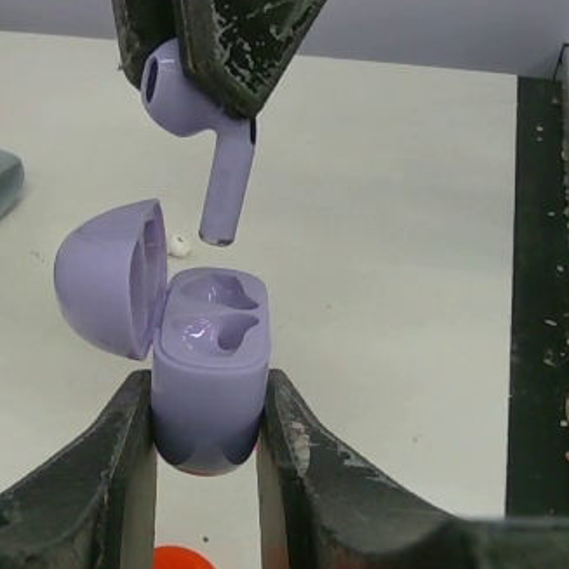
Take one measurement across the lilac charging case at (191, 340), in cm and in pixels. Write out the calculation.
Physical span ≈ 4.6 cm
Opposite edges: (103, 214), (257, 434)
Span in the image = √((257 - 103)² + (434 - 214)²) = 269 px
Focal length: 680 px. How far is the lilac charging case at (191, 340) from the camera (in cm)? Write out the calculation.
Depth = focal length × physical span / span in the image = 680 × 4.6 / 269 = 11.6 cm
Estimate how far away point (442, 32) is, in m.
0.70
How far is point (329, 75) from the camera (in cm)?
65.0
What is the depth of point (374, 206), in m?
0.49
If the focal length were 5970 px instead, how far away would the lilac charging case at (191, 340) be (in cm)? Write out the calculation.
Depth = focal length × physical span / span in the image = 5970 × 4.6 / 269 = 102.1 cm
